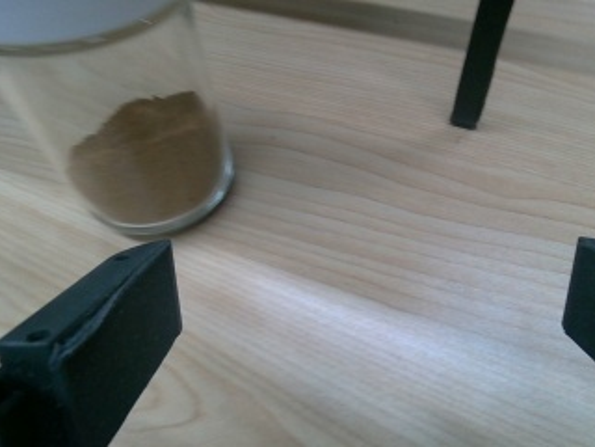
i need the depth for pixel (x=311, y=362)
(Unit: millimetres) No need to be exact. ~171 mm
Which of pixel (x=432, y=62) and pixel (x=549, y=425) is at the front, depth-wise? pixel (x=549, y=425)
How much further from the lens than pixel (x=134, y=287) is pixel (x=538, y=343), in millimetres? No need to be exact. ~89 mm
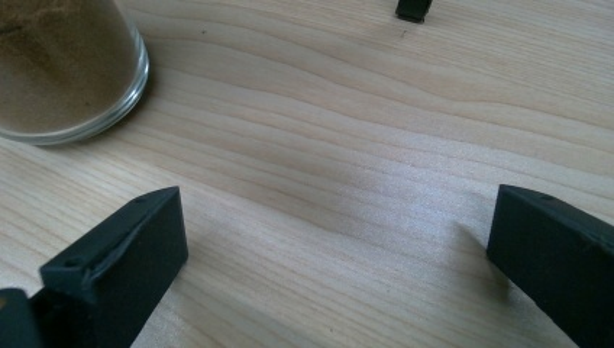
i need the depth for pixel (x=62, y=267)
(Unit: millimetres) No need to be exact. ~55 mm
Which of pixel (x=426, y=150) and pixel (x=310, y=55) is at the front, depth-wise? pixel (x=426, y=150)
